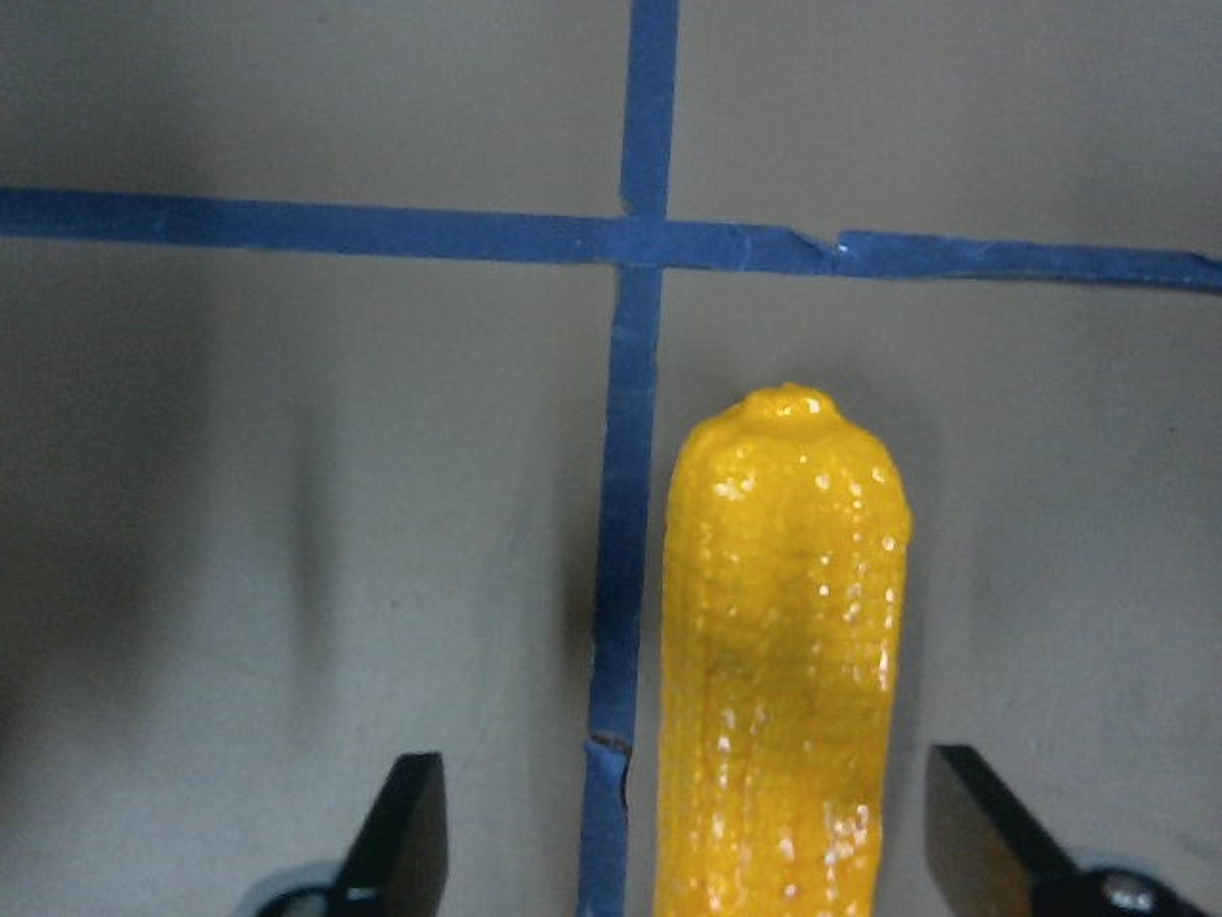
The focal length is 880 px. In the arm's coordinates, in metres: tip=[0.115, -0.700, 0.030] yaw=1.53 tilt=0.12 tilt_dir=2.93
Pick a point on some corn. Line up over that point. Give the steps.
Corn: at (783, 650)
Going straight down, the gripper lands at: (682, 784)
Error right in the picture: about 0.017 m
Error up in the picture: about 0.026 m
Picture right, in the arm's axes = (cos(yaw), sin(yaw)) = (cos(1.53), sin(1.53)) = (0.041, 0.999)
Picture up, in the arm's axes = (-sin(yaw), cos(yaw)) = (-0.999, 0.041)
Move = error right * picture right + error up * picture up = 0.017 * (0.041, 0.999) + 0.026 * (-0.999, 0.041) = (-0.025, 0.018) m
Target = tip + move = (0.115, -0.700) + (-0.025, 0.018) = (0.090, -0.682) m
Distance to move = sqrt((-0.025)^2 + 0.018^2) = 0.031 m
Lined up before the move (within 0.02 m)? 0.031 >= 0.02, so no
